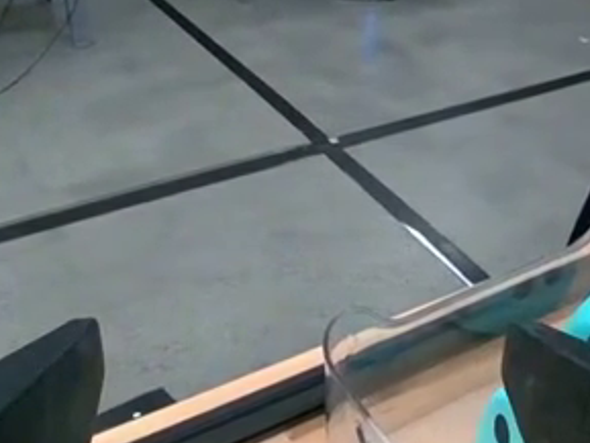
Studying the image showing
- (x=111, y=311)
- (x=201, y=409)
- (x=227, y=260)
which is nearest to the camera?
(x=201, y=409)

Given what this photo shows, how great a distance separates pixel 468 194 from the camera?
2.14 metres

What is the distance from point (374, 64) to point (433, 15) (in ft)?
2.41

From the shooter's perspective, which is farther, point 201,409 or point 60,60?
point 60,60

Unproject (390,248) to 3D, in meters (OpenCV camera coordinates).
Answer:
(0.268, 0.077, 1.899)

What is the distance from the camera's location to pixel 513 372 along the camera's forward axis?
0.11 metres

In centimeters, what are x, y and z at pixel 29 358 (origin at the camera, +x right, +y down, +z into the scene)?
(-3.5, 1.8, 8.5)

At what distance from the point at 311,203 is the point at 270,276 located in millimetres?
372

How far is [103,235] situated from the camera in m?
1.86

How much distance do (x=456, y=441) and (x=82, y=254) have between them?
5.140 ft

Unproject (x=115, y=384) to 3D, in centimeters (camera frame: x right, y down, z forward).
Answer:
(-40.1, 36.3, 143.6)

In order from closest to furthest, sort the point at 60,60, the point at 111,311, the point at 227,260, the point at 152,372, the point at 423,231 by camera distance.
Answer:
the point at 152,372, the point at 111,311, the point at 227,260, the point at 423,231, the point at 60,60

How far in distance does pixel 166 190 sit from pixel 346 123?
2.519 ft

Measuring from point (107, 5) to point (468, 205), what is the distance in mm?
2241

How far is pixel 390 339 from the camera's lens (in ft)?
1.32

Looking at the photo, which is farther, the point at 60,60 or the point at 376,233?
the point at 60,60

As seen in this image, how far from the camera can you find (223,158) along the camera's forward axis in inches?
88.22

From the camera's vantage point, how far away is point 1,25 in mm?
3060

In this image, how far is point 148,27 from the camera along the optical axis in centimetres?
314.4

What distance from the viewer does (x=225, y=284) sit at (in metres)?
1.73

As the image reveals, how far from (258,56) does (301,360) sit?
2.67 m

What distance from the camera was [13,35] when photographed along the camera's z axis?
2.98 m

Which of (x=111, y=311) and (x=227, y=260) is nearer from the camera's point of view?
(x=111, y=311)
